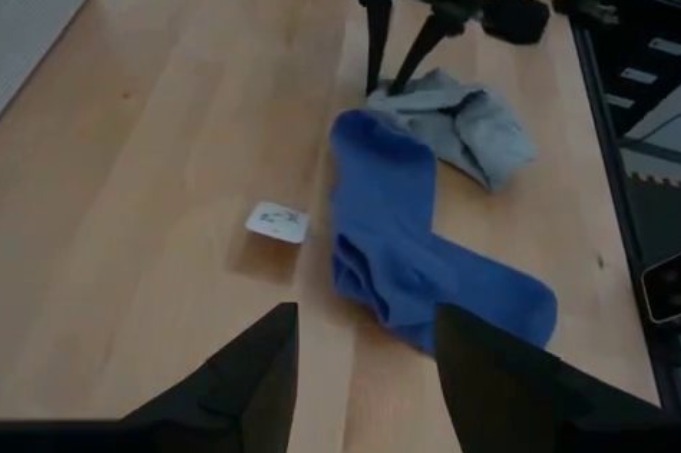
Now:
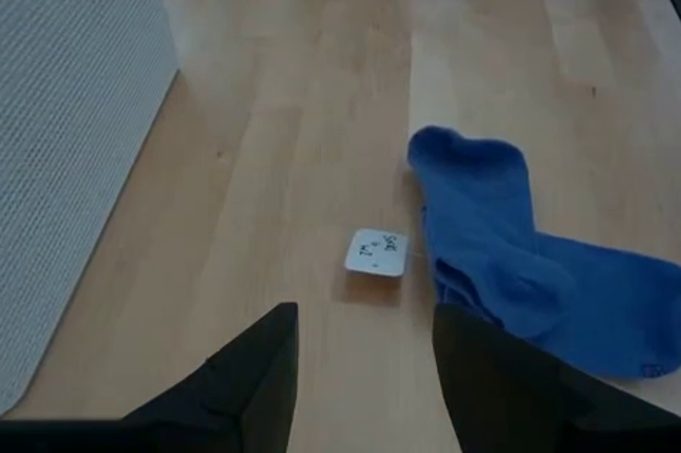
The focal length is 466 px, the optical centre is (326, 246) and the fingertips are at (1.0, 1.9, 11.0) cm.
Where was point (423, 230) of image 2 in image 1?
[328, 209]
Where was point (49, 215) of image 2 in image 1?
out of view
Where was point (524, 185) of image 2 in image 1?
[430, 186]
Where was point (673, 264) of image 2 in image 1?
[537, 280]
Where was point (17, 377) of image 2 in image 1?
out of view
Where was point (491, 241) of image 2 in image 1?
[391, 231]
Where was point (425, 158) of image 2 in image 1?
[344, 140]
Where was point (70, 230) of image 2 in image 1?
out of view
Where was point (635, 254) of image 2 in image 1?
[510, 267]
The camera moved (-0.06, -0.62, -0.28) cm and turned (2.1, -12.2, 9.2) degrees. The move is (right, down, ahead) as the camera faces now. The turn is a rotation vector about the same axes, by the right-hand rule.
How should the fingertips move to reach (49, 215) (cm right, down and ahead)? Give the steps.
Match in image 1: out of view, so can't triangulate
Estimated depth ≈ 26.4 cm
Right of the camera = (x − centre x) × depth / focal length = (49 − 326) × 26.4 / 466 = -15.7 cm
Down from the camera = (y − centre y) × depth / focal length = (215 − 246) × 26.4 / 466 = -1.8 cm
Offset = (right, down, depth) − fingertips = (-15.7, -1.8, 26.4) − (1.0, 1.9, 11.0) = (-16.7, -3.7, 15.4) cm
Between the fingers? no
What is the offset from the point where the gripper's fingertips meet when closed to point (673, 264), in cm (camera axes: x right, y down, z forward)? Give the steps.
Match in image 1: (537, 280)
Lens distortion: small
With the camera's turn undone = (537, 280) rotated by (-2.1, 12.2, -9.2) degrees = (677, 255)
Shift in y = 255 − 264 = -9 px, too small to triangulate
Estimated depth ≈ 26.7 cm
Right of the camera ≈ 20.1 cm
Down from the camera ≈ 1.0 cm
Offset = (right, down, depth) − fingertips = (20.1, 1.0, 26.7) − (1.0, 1.9, 11.0) = (19.1, -0.9, 15.7) cm
Between the fingers? no
